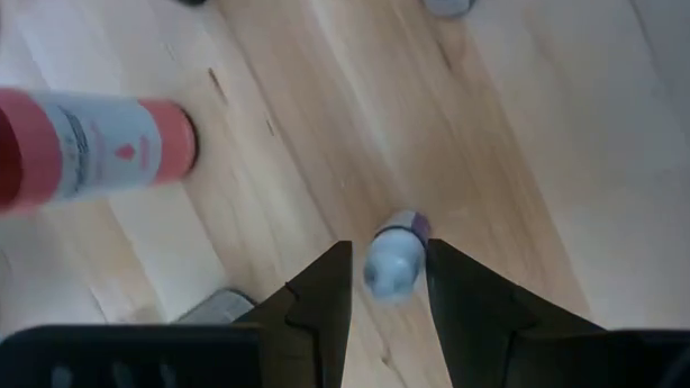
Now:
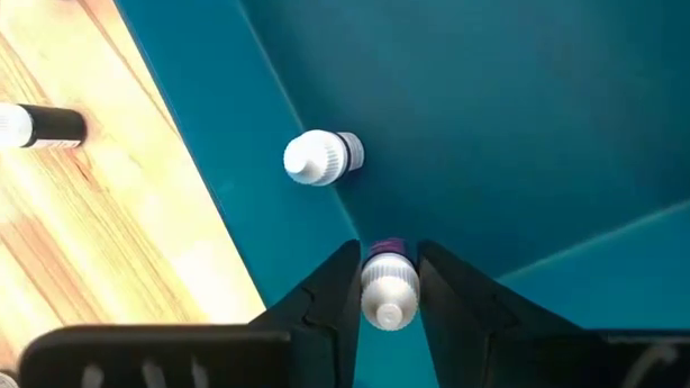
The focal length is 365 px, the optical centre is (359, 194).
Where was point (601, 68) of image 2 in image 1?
out of view
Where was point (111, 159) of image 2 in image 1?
[501, 45]
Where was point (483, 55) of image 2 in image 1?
out of view
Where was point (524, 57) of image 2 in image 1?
out of view
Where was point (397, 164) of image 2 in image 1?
out of view
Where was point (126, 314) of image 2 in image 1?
hidden
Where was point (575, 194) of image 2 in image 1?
out of view
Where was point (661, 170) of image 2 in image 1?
out of view
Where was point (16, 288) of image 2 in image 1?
[278, 195]
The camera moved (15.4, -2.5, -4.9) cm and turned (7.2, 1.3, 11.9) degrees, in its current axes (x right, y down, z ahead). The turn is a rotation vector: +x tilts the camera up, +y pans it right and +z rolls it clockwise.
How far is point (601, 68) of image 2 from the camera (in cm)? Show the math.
Same point in image 1: out of view, so can't triangulate
Estimated depth ≈ 13.0 cm
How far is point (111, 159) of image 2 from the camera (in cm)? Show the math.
Same point in image 1: (501, 45)
Lens distortion: small
With the camera's turn undone = (501, 45) rotated by (-7.2, -1.3, -11.9) degrees = (458, 73)
Shift in x = 458 − 111 = 347 px
Pixels from centre = 458 − 359 = 99 px
Depth = (focal length × move right − pixels from centre × move ahead) / shift = (365 × 15.4 − 99 × (-4.9)) / 347 = (5621 − (-485.1)) / 347 = 6106.1 / 347 = 17.6 cm
